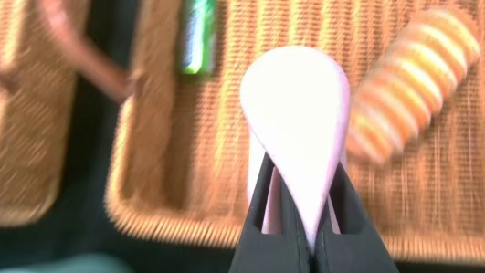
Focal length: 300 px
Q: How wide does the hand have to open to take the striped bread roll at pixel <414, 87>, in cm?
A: roughly 6.4 cm
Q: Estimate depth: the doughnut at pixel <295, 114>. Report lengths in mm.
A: roughly 96 mm
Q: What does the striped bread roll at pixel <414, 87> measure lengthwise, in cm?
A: roughly 14.0 cm
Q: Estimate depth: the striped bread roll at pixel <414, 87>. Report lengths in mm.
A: roughly 226 mm
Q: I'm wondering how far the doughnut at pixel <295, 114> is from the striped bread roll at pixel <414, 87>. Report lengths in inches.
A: roughly 6.7 in
